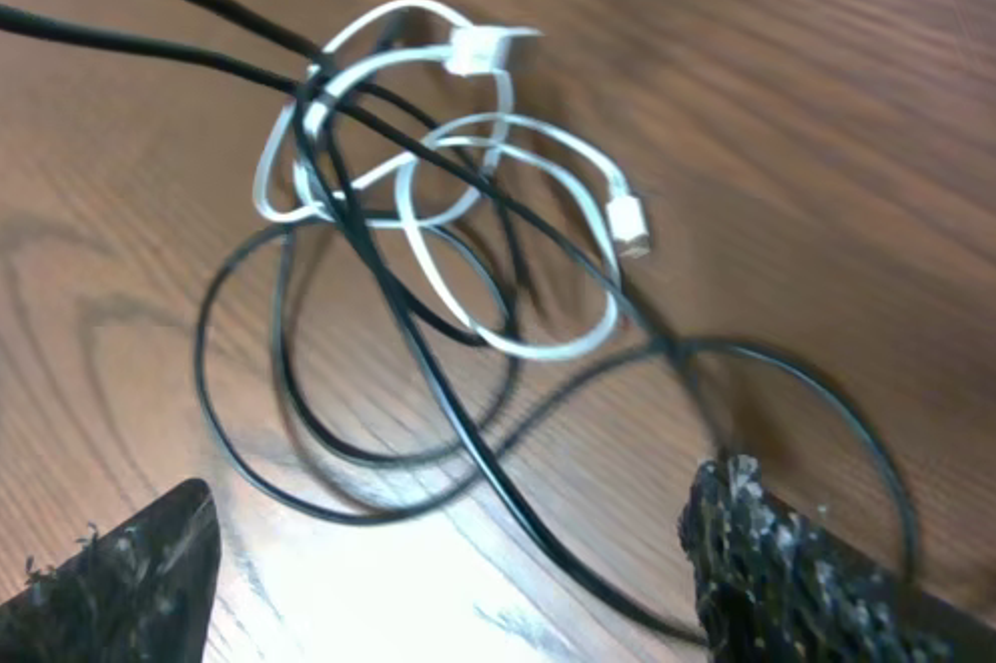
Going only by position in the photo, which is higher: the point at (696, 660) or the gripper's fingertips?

the gripper's fingertips

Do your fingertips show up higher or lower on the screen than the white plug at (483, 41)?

lower

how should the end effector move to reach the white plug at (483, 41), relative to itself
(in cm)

2.1 cm right, 5.5 cm up and 25.7 cm forward

